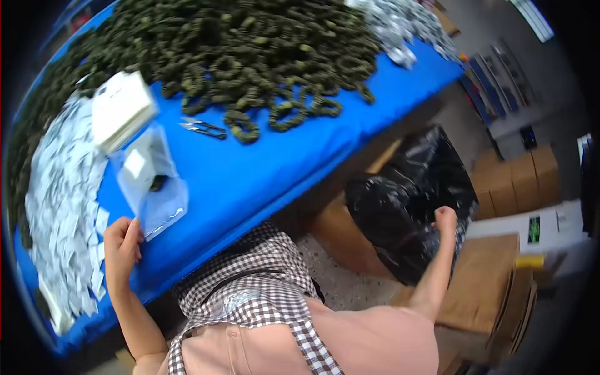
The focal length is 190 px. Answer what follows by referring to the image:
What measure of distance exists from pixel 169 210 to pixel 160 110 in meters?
0.20

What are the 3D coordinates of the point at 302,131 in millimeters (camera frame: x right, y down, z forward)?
(0, -108, 357)

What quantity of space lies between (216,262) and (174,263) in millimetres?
174

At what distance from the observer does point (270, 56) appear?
0.32m

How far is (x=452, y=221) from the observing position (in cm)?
38.6

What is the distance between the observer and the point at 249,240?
49.1 cm

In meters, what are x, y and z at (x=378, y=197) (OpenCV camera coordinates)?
(0.185, 0.023, 0.441)

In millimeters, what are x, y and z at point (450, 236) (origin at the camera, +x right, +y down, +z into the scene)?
(364, 119, 360)

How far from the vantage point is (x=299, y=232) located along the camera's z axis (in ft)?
3.88

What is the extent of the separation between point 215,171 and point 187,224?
9.9cm

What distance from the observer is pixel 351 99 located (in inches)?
16.00

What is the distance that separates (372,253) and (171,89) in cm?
73.6

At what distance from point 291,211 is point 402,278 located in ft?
2.52

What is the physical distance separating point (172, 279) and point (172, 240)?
0.09 metres

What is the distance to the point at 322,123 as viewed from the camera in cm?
37.6

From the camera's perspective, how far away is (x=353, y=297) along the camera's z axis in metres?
1.15

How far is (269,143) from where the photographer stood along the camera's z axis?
331mm

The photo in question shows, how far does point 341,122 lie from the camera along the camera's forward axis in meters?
0.39
